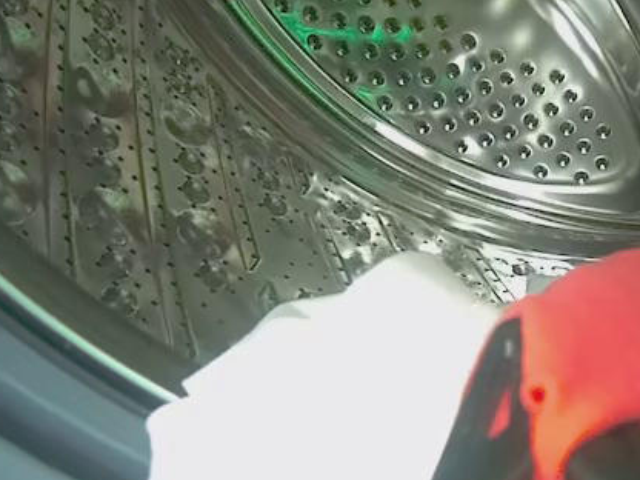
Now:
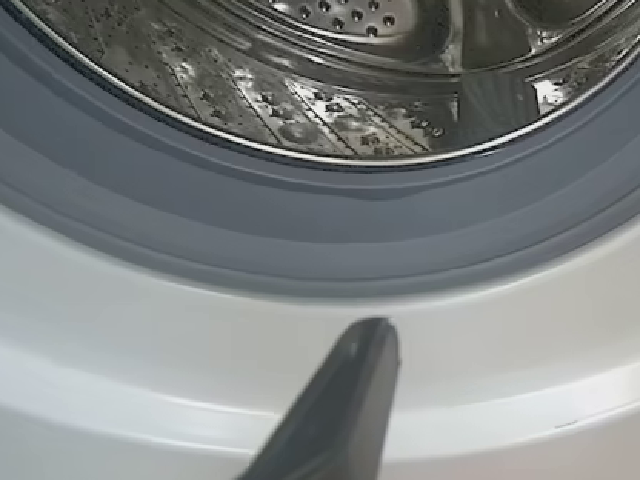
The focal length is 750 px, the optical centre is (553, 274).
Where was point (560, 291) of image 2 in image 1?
out of view
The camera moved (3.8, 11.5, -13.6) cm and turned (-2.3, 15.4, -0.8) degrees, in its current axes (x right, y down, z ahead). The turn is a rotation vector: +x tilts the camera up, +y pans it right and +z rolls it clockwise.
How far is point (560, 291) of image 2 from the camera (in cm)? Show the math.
Match in image 1: out of view, so can't triangulate
Depth by eye: about 31.3 cm
